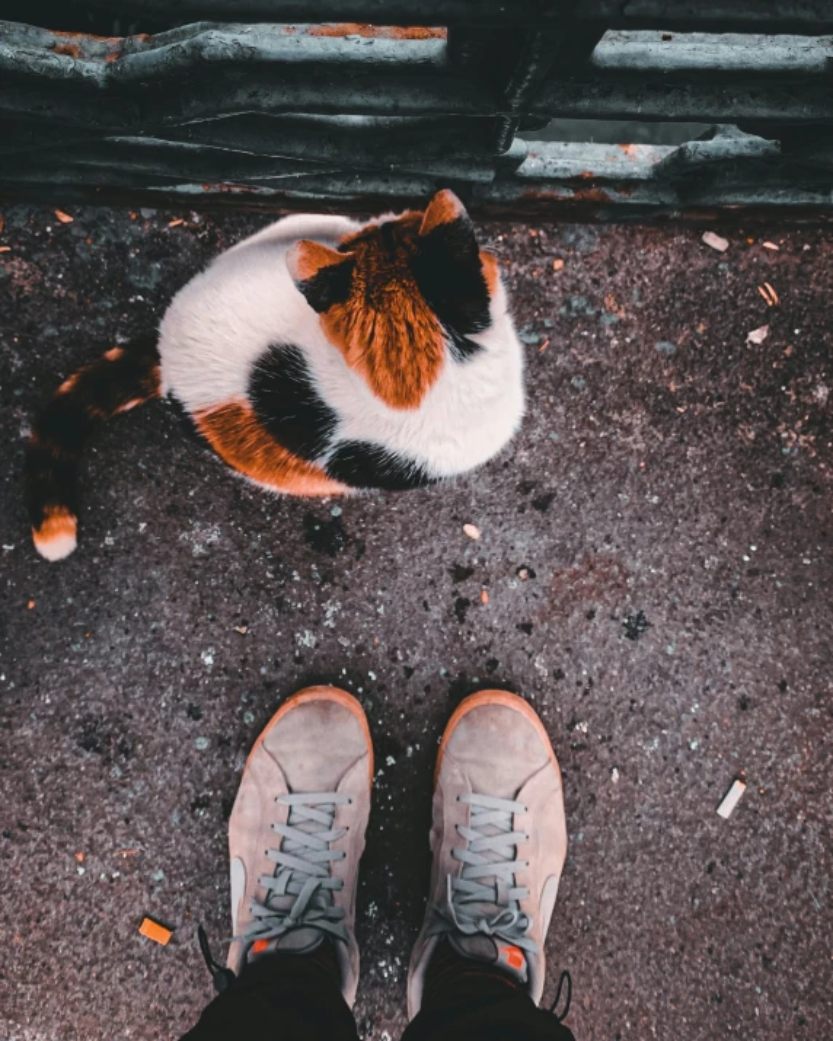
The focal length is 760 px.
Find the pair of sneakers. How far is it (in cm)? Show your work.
Pixel: (466, 836)
Edges: (230, 836), (565, 839)
Span in pixels = √((565 - 230)² + (839 - 836)²) = 335 px
Real span ≈ 28.3 cm
Depth = focal length × real span / span in pixels = 760 × 28.3 / 335 = 64.2 cm
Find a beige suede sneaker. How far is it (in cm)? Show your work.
Pixel: (492, 842)
Edges: (487, 961), (504, 693)
Span in pixels = √((504 - 487)² + (961 - 693)²) = 269 px
Real span ≈ 22.7 cm
Depth = focal length × real span / span in pixels = 760 × 22.7 / 269 = 64.1 cm
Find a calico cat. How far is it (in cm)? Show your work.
Pixel: (310, 366)
Edges: (31, 444), (507, 309)
Span in pixels = √((507 - 31)² + (444 - 309)²) = 495 px
Real span ≈ 33.9 cm
Depth = focal length × real span / span in pixels = 760 × 33.9 / 495 = 52.0 cm
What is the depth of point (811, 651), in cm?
65.7
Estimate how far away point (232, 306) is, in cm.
52.6
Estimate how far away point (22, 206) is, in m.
0.627
